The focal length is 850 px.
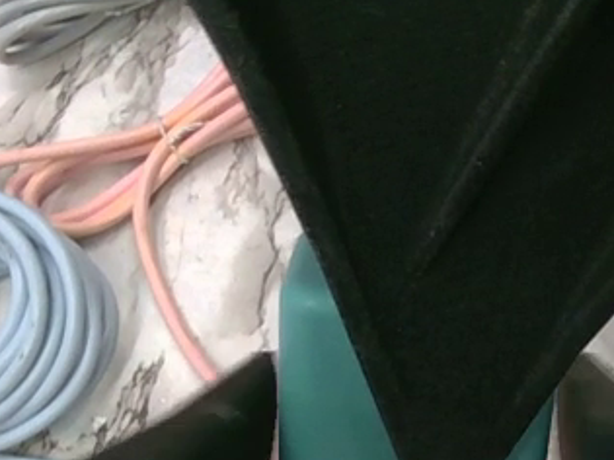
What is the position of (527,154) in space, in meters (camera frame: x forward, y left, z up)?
(0.089, -0.024, 0.008)

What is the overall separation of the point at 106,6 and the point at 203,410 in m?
0.392

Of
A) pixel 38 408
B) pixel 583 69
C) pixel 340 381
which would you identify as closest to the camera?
pixel 583 69

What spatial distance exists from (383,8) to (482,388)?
0.048 m

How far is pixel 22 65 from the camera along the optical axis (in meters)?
0.494

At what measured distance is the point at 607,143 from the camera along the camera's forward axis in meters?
0.085

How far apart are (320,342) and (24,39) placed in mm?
405

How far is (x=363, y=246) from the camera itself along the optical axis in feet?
0.319

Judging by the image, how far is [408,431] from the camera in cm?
10.9

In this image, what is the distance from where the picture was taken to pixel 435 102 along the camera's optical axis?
0.283 feet

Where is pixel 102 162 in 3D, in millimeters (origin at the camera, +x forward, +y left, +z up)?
(436, 96, 32)

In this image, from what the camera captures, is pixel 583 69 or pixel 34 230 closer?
pixel 583 69

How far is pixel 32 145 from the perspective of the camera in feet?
1.535

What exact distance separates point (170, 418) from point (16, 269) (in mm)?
282

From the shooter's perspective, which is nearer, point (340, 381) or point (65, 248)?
point (340, 381)

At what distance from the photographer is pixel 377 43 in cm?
8.6

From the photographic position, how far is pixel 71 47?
0.491 m

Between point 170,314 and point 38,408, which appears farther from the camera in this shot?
point 170,314

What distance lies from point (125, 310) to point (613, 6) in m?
0.350

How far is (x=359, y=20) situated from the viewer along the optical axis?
0.085 metres

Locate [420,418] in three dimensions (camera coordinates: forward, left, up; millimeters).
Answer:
(107, -15, -24)

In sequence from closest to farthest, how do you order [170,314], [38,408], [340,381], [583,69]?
1. [583,69]
2. [340,381]
3. [38,408]
4. [170,314]
